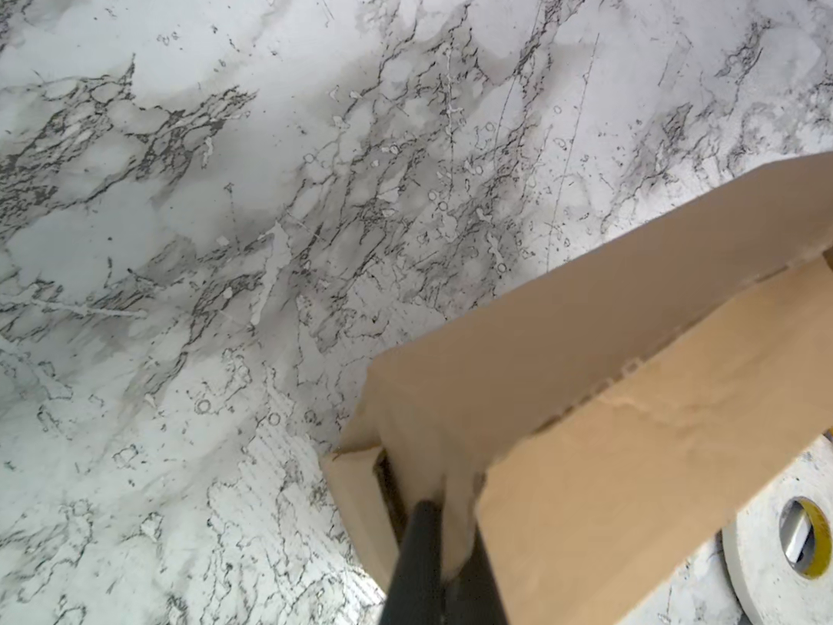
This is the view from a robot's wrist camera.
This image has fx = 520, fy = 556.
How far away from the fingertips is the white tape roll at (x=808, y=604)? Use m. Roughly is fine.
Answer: ~0.33 m.
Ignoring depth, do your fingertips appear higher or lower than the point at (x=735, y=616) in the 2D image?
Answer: Higher.
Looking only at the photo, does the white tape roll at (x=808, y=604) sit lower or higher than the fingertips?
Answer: Lower.
